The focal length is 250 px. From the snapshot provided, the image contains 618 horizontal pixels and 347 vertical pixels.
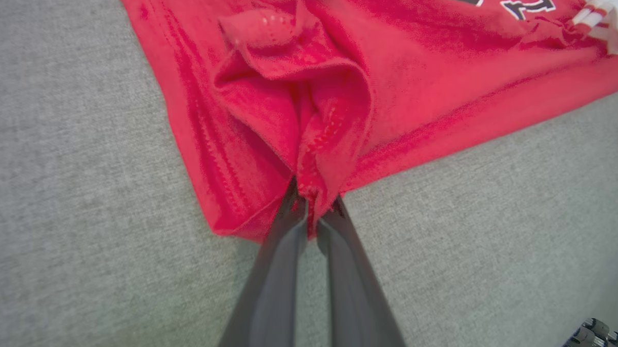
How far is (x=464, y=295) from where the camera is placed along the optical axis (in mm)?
121

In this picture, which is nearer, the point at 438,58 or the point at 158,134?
the point at 158,134

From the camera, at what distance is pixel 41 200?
84 millimetres

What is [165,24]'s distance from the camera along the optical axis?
10.4 centimetres

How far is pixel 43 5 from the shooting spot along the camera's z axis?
0.10 metres

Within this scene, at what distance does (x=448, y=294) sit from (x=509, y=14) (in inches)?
7.20

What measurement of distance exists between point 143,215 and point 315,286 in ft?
0.24

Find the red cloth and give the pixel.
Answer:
(310, 159)

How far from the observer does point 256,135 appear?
106 mm

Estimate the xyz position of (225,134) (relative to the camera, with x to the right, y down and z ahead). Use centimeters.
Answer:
(-3.5, -1.7, 10.4)

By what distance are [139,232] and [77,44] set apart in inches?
3.35

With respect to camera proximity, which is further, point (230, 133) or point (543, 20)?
point (543, 20)

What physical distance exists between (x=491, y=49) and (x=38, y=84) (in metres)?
0.23

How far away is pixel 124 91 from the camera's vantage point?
98 mm

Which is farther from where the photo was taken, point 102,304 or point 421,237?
point 421,237

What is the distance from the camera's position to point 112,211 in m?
0.09

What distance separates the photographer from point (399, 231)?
115 mm

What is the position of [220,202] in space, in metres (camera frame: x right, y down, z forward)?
(-0.035, 0.012, 0.098)
